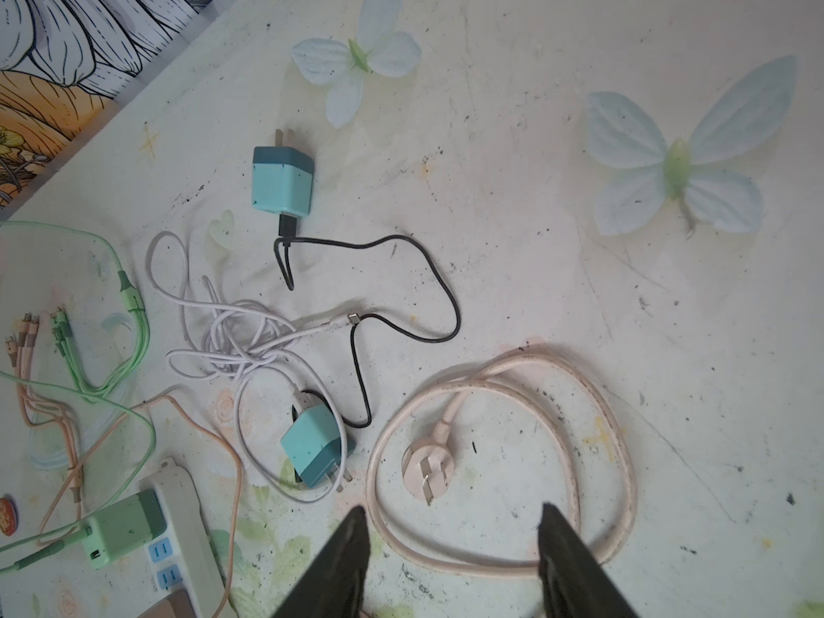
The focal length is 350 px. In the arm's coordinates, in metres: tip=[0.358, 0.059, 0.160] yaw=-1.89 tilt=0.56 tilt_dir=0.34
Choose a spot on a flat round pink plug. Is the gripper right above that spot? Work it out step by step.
Flat round pink plug: at (423, 470)
Spot straight below the gripper: (526, 403)
Offset right in the image ≈ -0.063 m
Offset up in the image ≈ -0.041 m
Image right, in the arm's axes = (cos(yaw), sin(yaw)) = (cos(-1.89), sin(-1.89)) = (-0.314, -0.949)
Image up, in the arm's axes = (-sin(yaw), cos(yaw)) = (0.949, -0.314)
Move = offset right * image right + offset up * image up = -0.063 * (-0.314, -0.949) + (-0.041) * (0.949, -0.314) = (-0.019, 0.073) m
New position = tip + move = (0.358, 0.059) + (-0.019, 0.073) = (0.339, 0.132) m
Distance to move = sqrt((-0.019)^2 + 0.073^2) = 0.075 m
Lined up (within 0.02 m)? 0.075 >= 0.02, so no
